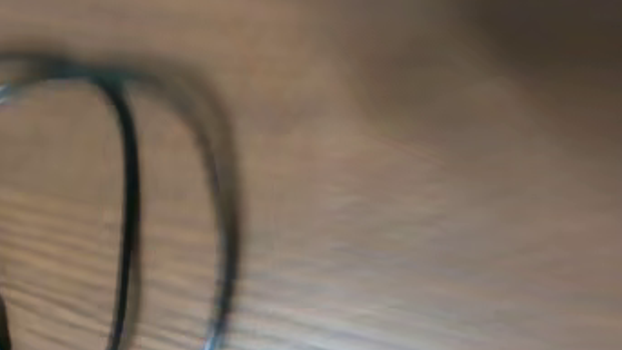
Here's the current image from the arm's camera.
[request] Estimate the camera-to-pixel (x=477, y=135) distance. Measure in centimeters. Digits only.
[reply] 18.0
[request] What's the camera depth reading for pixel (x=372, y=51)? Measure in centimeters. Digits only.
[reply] 18.9
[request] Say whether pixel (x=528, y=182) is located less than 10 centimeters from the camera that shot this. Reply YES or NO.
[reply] NO.
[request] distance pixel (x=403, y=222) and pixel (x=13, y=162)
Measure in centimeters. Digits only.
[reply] 15.6
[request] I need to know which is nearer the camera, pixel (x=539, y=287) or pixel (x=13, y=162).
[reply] pixel (x=539, y=287)
